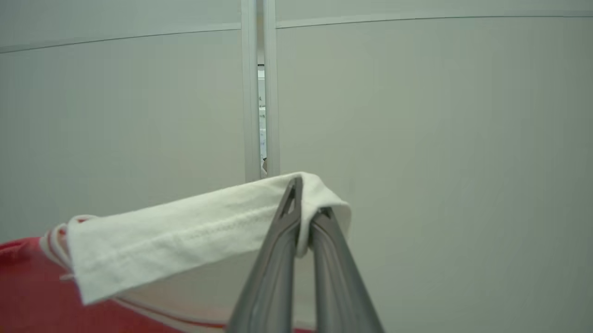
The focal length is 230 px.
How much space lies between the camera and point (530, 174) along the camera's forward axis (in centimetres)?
54.4

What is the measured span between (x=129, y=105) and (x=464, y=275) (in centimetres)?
97.5

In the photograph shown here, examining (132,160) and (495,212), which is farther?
(132,160)

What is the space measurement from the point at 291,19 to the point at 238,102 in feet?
0.792

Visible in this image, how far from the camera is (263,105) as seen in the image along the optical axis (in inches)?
24.10

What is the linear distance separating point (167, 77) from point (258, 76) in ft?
0.834

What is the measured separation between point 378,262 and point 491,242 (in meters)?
0.280

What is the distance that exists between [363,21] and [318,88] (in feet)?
0.644

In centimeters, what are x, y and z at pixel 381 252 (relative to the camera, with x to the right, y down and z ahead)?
(20.6, 21.2, 55.2)

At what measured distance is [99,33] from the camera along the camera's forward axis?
0.580 m

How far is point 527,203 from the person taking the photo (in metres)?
0.541

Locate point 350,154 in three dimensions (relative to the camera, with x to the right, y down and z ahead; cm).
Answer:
(14.0, -2.9, 58.6)

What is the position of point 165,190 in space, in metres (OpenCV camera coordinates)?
(-0.356, 0.069, 0.619)

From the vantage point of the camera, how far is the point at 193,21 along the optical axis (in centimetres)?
61.0

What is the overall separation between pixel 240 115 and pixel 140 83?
0.299 m

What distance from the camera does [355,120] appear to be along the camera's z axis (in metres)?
0.590

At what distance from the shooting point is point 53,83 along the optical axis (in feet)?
1.851

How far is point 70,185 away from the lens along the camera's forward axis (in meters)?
0.575

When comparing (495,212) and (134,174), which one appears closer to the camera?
(495,212)

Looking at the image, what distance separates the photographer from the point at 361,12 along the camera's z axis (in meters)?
0.550
